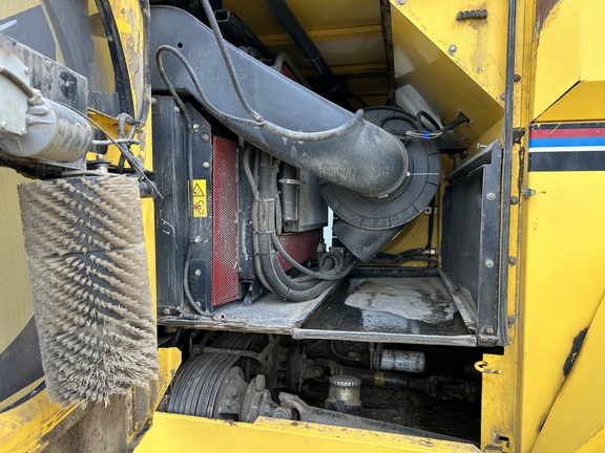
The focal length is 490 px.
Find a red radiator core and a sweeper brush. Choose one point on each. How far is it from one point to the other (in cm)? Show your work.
Red radiator core: pixel (225, 222), depth ≈ 176.6 cm
Sweeper brush: pixel (88, 285), depth ≈ 100.3 cm
Difference across the image ≈ 20.7 cm
Depth difference = 176.6 - 100.3 = 76.3 cm
Straight-line distance = sqrt(difference across the image^2 + depth difference^2) = sqrt(20.7^2 + 76.3^2) = 79.1 cm
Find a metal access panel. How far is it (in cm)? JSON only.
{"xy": [175, 208], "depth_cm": 163.5}
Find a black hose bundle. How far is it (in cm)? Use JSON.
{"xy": [273, 245], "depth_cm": 185.0}
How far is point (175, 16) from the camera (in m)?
1.607
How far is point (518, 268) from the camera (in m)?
1.467
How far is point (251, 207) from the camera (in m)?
1.863
